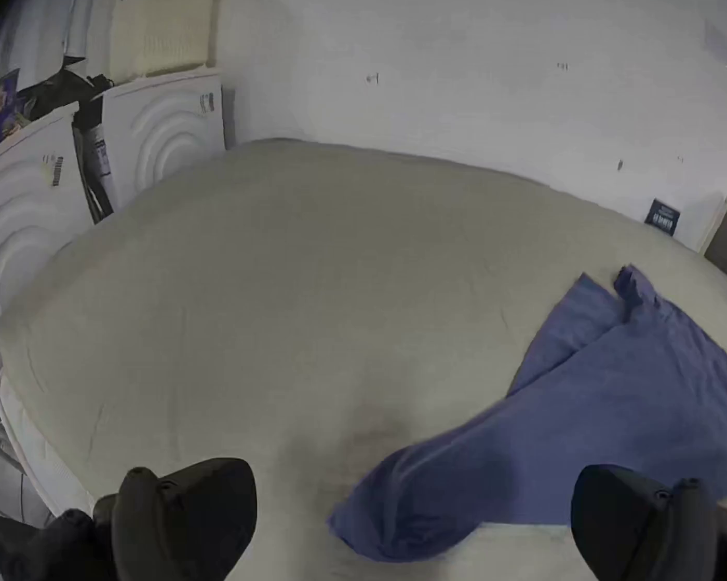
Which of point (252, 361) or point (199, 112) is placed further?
point (199, 112)

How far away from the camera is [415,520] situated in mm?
153

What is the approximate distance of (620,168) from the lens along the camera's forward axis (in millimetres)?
776

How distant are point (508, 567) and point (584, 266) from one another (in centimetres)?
49.3

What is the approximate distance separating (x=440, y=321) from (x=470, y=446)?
0.460 ft

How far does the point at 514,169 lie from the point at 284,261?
95.3cm

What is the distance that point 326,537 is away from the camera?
0.492 ft

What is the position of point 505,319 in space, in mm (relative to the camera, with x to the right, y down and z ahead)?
(160, 31, 307)

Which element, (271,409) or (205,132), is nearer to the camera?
(271,409)

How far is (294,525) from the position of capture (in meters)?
0.155

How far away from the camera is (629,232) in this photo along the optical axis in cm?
66.1

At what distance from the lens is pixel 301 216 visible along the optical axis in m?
0.495

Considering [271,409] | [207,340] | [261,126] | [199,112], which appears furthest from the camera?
[261,126]

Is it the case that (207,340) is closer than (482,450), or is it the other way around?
(482,450)

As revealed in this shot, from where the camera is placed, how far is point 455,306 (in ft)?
1.056

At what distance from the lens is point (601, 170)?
814 millimetres

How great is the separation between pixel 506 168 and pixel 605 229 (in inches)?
17.83

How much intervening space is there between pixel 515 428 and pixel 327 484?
0.514ft

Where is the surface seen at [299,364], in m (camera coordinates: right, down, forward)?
(-0.059, 0.065, 0.260)

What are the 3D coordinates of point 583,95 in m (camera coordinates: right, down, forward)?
(0.715, -0.737, 0.697)

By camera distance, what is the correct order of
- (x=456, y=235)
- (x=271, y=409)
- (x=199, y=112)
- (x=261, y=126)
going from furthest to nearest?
(x=261, y=126), (x=199, y=112), (x=456, y=235), (x=271, y=409)

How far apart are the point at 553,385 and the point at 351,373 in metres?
0.195

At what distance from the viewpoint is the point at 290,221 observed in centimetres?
47.5
